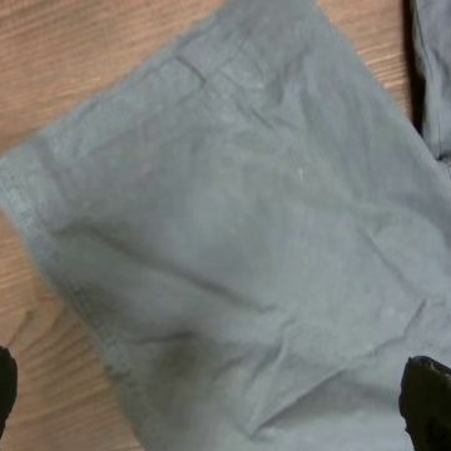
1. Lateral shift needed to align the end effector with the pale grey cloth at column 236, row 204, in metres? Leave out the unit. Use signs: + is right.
0.02
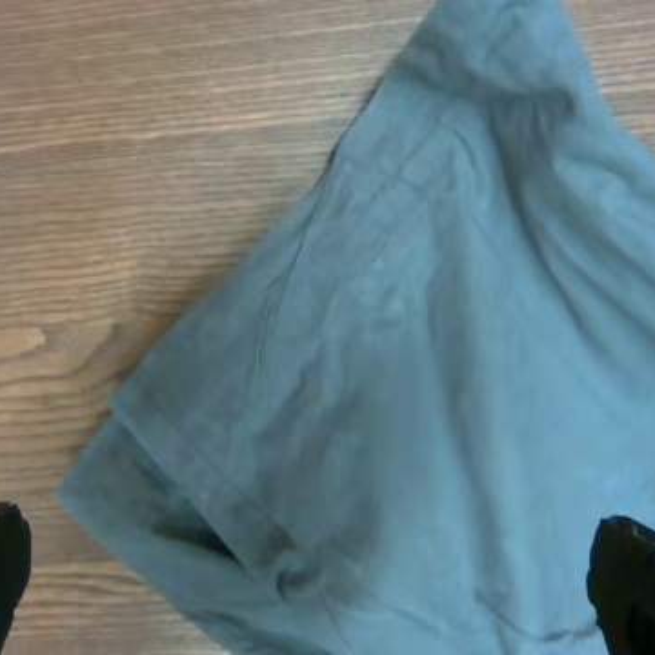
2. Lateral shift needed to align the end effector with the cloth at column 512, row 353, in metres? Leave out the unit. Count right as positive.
0.10
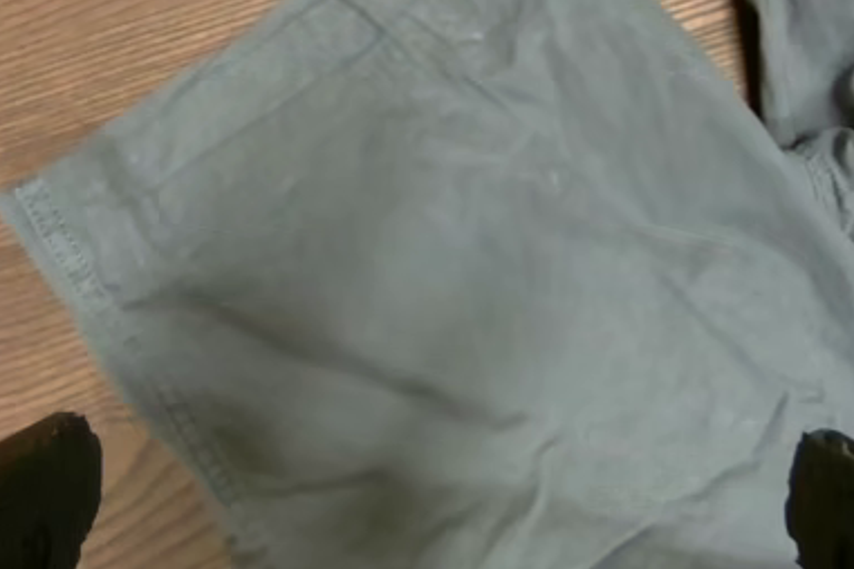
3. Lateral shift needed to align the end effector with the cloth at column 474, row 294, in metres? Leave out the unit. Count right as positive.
0.01
